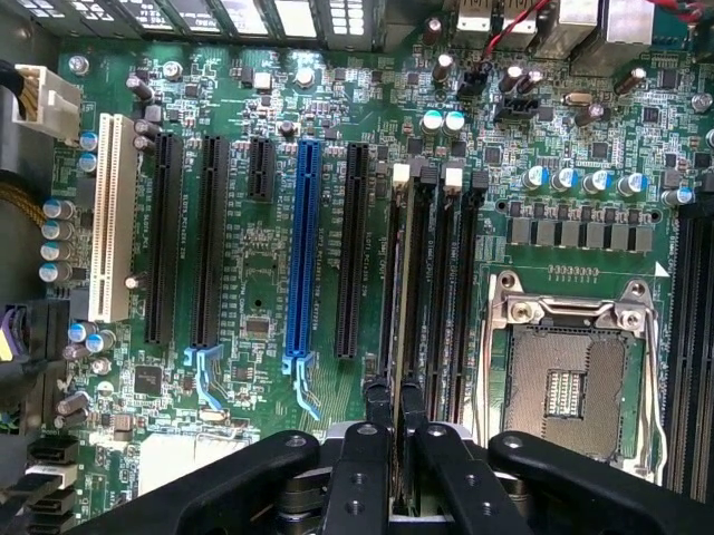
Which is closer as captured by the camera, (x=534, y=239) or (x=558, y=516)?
(x=558, y=516)

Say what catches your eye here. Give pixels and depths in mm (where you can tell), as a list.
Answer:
- processor socket (568, 378): 188 mm
- motherboard (257, 256): 193 mm
- ram (402, 323)

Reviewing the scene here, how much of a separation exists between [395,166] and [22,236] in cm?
16.1

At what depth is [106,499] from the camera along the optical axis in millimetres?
196

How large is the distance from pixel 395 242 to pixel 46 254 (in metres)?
0.149

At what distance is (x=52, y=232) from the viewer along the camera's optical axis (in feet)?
0.609

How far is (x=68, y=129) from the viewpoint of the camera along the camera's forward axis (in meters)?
0.186

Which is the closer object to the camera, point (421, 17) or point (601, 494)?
point (601, 494)

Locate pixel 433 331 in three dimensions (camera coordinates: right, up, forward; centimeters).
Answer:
(3.3, -2.5, 18.9)

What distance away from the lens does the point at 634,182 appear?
181 millimetres

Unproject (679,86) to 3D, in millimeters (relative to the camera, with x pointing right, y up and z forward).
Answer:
(140, 80, 188)

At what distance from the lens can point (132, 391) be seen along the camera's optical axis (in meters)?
0.195

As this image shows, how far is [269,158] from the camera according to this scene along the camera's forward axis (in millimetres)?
185

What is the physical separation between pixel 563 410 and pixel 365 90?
0.163m

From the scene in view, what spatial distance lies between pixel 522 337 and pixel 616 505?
114 millimetres

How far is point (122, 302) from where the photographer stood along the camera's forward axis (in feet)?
0.612

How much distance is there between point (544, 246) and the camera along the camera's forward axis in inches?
7.45

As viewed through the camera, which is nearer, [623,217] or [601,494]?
[601,494]
